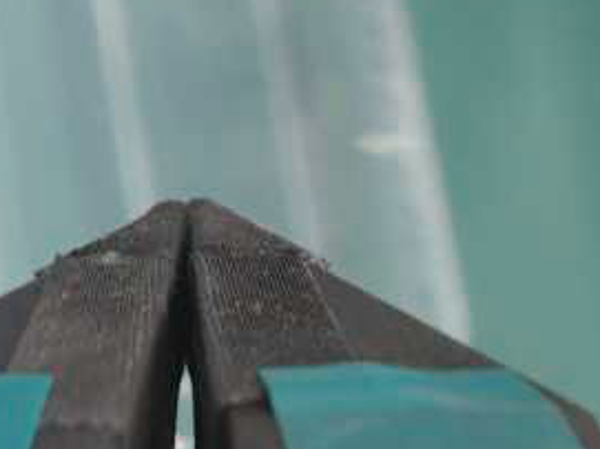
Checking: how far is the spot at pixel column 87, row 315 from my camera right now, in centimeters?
10.6 cm
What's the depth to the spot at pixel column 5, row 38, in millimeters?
372 mm
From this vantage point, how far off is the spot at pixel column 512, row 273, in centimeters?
40.0 cm
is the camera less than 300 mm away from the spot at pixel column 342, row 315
Yes
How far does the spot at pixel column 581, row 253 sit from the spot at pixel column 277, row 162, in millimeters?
90 mm
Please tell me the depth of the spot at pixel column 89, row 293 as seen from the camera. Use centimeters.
11.2 cm
